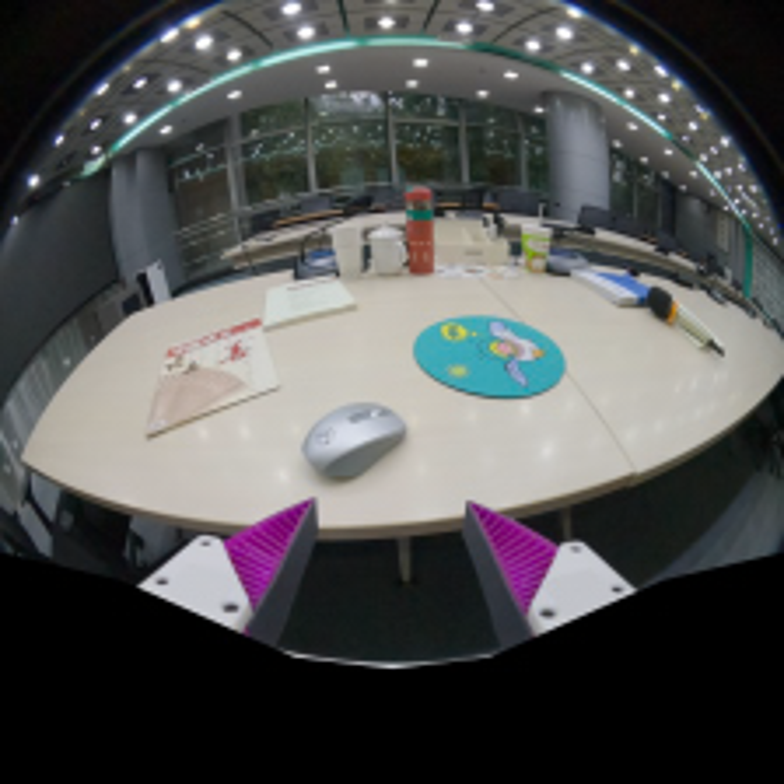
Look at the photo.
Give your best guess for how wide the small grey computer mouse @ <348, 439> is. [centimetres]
It's about 6.1 centimetres across.
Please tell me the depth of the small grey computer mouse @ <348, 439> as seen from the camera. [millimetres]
258 millimetres from the camera.
